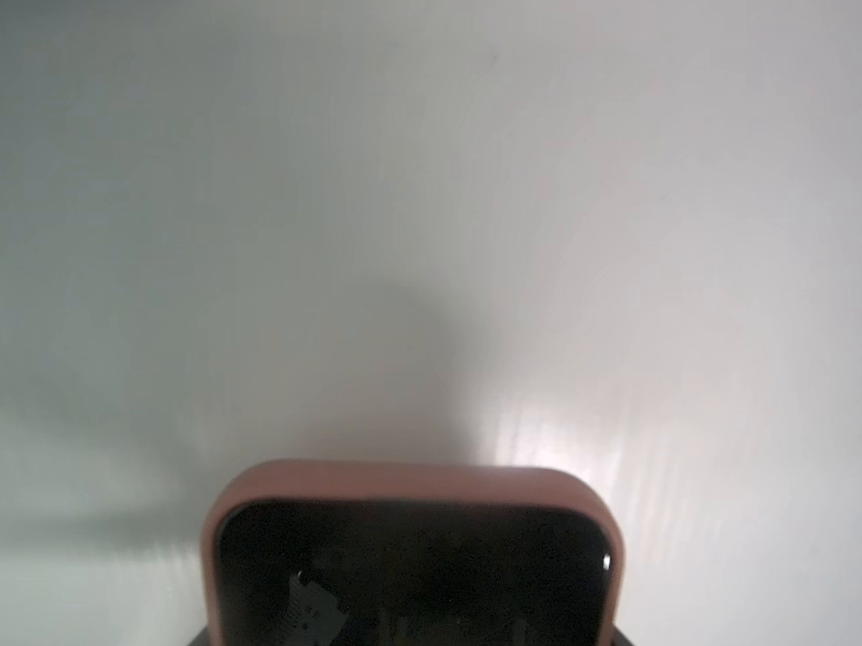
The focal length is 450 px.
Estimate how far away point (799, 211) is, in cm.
10.1
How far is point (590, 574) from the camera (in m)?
0.073
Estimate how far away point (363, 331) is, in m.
0.094
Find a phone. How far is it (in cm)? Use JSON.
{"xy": [413, 593], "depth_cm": 7.6}
